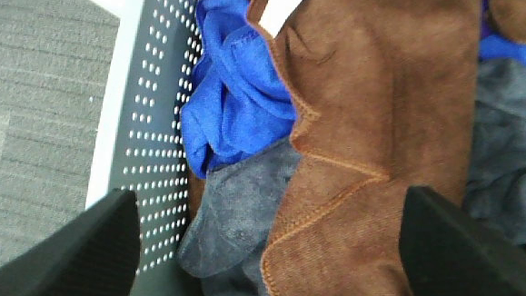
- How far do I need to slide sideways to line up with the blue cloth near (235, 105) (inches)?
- Left 0.8 in
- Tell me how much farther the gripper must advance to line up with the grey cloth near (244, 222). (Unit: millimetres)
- 135 mm
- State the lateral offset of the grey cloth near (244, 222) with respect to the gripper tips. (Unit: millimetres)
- Left 13 mm
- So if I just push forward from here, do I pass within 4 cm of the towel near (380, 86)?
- Nope
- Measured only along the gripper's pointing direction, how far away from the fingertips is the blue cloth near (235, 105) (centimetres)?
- 19.0 cm
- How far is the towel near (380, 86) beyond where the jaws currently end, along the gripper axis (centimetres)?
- 13.9 cm
